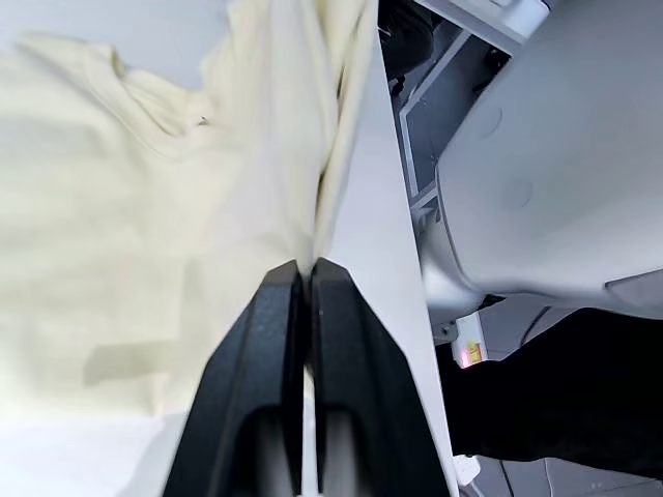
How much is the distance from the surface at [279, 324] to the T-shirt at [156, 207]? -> Around 18.0 centimetres.
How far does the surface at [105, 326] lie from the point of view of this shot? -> Around 16.6 centimetres.
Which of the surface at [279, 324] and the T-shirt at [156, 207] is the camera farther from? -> The more distant is the T-shirt at [156, 207].
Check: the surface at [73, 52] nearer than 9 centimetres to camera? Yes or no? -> no
